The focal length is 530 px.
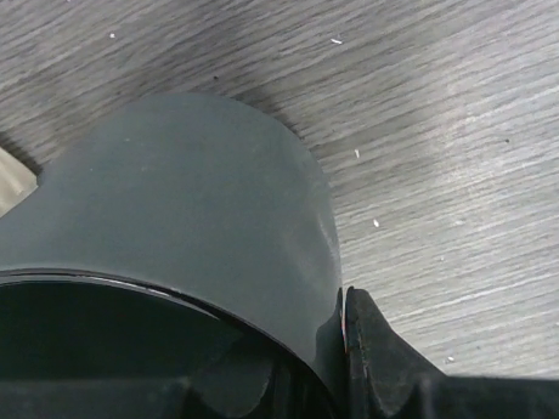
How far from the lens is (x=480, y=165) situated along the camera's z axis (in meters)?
0.17

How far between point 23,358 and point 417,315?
0.439 ft

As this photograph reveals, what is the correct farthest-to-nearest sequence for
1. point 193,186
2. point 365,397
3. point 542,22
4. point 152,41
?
point 152,41, point 542,22, point 193,186, point 365,397

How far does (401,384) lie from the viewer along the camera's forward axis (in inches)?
3.00

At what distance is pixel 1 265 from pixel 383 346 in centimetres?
6.5

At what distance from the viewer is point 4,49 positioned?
0.18 meters

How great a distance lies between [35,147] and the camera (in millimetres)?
194

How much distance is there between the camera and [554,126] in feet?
0.51

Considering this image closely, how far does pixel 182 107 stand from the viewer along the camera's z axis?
14.4cm

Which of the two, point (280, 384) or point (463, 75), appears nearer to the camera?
point (280, 384)

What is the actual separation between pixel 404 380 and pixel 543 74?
11.3cm

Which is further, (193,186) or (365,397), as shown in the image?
(193,186)

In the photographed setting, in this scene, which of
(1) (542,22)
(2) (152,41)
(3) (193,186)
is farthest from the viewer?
(2) (152,41)

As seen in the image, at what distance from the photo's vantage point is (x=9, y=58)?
17.9cm

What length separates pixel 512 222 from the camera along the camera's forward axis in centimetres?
17.3

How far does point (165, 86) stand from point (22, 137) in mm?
59

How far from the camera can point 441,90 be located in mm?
157

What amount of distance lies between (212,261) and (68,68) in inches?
4.54

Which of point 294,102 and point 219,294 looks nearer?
point 219,294

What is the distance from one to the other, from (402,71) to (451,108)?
0.02 metres

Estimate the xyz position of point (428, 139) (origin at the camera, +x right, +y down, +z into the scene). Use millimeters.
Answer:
(48, -22, 165)

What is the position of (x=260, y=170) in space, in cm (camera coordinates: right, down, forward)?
(-0.4, -0.9, 12.4)

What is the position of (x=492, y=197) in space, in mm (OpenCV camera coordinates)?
(72, -4, 170)
